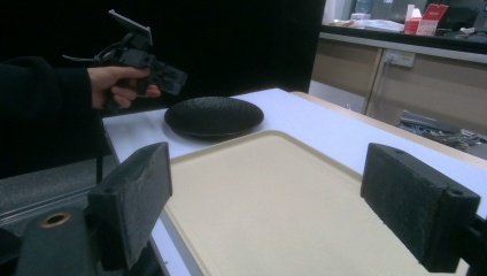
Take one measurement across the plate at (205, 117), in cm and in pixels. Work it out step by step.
Real size ~ 20.6 cm
Edge pixels: (164, 117), (263, 117)
Size in pixels = 263 - 164 = 99 px
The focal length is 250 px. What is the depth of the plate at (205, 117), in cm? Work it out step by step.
Depth = focal length * real size / size in pixels = 250 * 20.6 / 99 = 52.0 cm
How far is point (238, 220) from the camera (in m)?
0.302
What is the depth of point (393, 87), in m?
1.378
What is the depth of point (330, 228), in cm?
29.7
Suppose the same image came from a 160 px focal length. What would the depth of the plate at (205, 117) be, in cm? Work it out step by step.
Depth = focal length * real size / size in pixels = 160 * 20.6 / 99 = 33.3 cm
